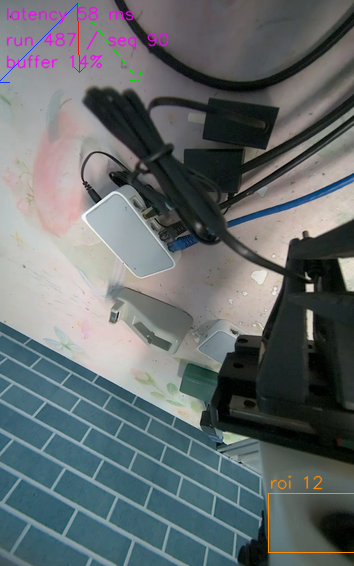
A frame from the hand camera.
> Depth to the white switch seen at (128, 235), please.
About 0.233 m.
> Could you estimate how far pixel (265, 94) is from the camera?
About 0.161 m.
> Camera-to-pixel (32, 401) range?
About 0.503 m.
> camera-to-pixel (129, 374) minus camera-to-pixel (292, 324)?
About 0.394 m.
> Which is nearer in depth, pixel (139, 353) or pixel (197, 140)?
Pixel (197, 140).
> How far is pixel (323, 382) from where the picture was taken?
About 0.099 m.
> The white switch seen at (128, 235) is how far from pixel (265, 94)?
About 0.173 m.
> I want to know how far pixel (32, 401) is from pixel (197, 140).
About 0.659 m.
